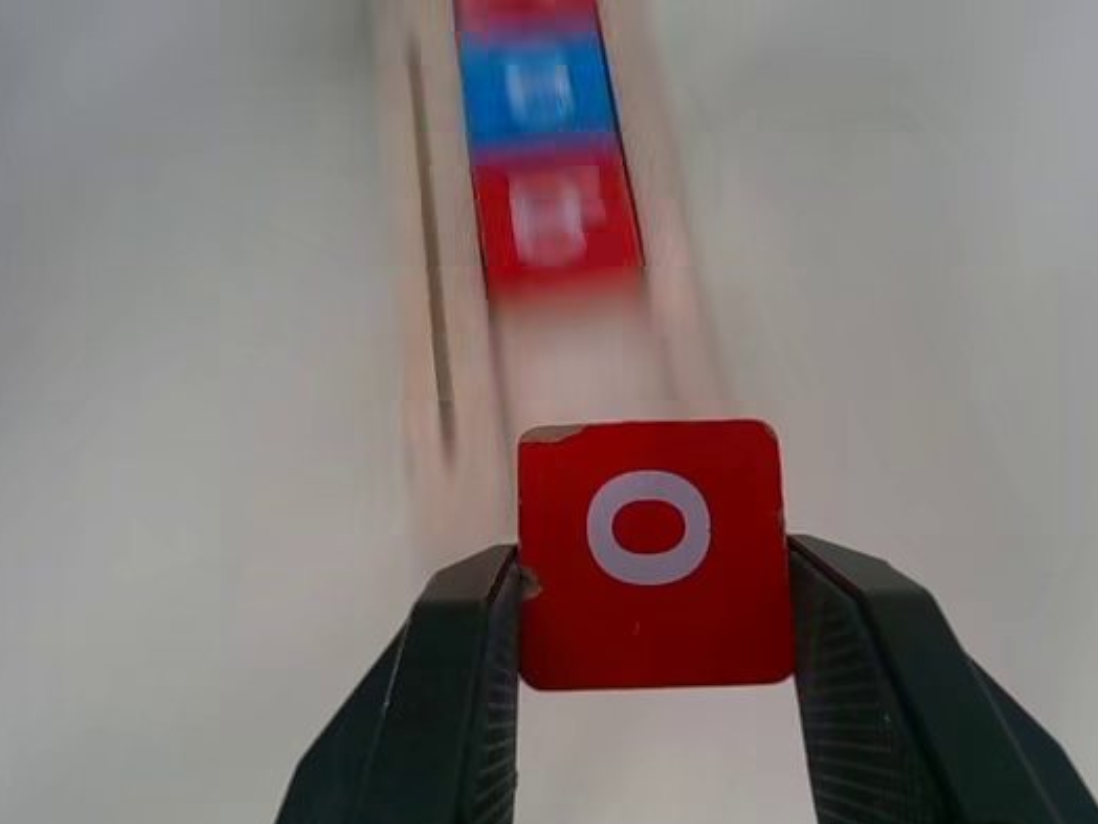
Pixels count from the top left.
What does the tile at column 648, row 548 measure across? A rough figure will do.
3 cm.
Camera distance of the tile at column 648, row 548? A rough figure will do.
10 cm.
